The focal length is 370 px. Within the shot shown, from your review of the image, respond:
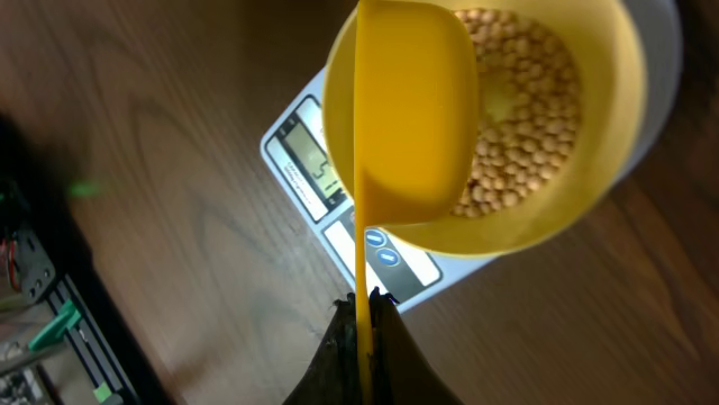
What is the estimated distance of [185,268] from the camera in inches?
12.69

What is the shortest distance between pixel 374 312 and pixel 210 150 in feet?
0.834

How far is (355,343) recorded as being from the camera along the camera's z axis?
70mm

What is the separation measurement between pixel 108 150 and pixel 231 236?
0.526 ft

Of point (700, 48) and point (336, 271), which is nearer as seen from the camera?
point (700, 48)

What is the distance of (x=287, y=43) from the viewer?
258 mm

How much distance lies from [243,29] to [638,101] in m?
0.251

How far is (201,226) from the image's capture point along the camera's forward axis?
309 millimetres

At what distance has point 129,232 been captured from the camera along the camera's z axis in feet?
1.131

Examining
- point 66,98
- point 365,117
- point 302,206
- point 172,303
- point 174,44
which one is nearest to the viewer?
point 365,117

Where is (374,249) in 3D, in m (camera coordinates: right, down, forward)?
(0.012, 0.030, 0.230)

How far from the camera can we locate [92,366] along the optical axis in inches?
14.28

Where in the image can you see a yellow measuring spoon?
(410, 113)

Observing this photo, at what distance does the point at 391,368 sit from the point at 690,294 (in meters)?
0.210

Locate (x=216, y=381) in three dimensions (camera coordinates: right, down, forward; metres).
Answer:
(-0.125, 0.162, 0.325)

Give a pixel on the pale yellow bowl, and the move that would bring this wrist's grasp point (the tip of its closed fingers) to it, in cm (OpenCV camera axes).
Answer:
(629, 113), offset (9.6, -6.6, 3.2)

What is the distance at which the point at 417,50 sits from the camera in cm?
10.2

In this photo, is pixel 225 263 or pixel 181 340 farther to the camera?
pixel 181 340

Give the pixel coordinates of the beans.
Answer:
(517, 135)

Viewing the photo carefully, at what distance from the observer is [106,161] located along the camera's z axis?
346mm
